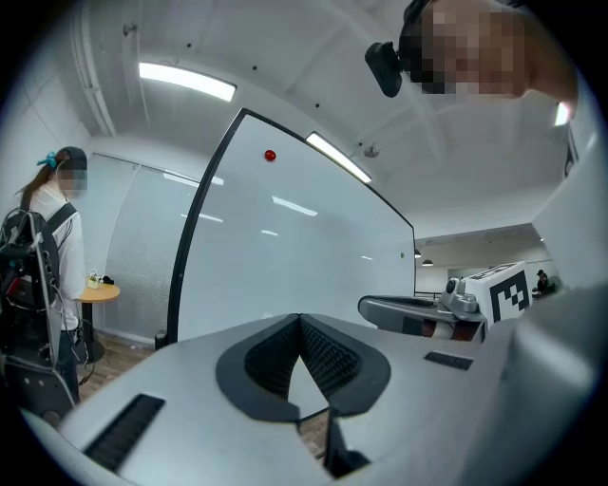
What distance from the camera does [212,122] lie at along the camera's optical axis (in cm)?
171.1

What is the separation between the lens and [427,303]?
13.5 cm

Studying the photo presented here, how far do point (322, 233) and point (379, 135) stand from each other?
281.0cm

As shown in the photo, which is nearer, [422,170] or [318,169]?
[318,169]

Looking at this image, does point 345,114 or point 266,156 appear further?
point 345,114

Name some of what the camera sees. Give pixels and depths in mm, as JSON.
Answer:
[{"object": "red magnet", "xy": [269, 155], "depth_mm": 333}, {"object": "whiteboard", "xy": [285, 256], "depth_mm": 326}]

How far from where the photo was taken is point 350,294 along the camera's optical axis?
1.413 ft

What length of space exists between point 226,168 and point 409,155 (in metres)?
3.408

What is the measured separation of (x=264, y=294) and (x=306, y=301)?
0.110m

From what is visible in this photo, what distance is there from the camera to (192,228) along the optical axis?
0.228 meters

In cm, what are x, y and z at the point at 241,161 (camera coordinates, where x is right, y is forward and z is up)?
(-14.2, 29.4, 19.1)

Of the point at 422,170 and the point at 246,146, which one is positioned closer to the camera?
the point at 246,146

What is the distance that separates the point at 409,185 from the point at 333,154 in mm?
2433

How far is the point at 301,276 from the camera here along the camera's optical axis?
1.123 ft

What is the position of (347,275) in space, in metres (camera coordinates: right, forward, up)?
(0.139, 0.432, -0.102)

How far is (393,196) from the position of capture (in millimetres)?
3214

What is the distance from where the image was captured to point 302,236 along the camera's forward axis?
0.359m

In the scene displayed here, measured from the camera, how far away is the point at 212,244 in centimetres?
24.6
